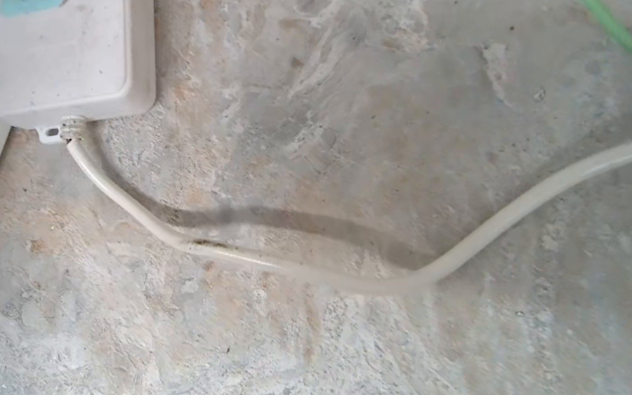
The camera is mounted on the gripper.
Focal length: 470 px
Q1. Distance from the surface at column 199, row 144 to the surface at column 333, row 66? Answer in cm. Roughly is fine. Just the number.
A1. 7

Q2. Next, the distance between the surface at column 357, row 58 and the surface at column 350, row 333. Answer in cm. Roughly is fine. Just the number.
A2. 11

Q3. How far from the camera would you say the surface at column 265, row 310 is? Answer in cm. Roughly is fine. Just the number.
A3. 21

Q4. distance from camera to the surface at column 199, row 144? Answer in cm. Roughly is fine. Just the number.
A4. 21

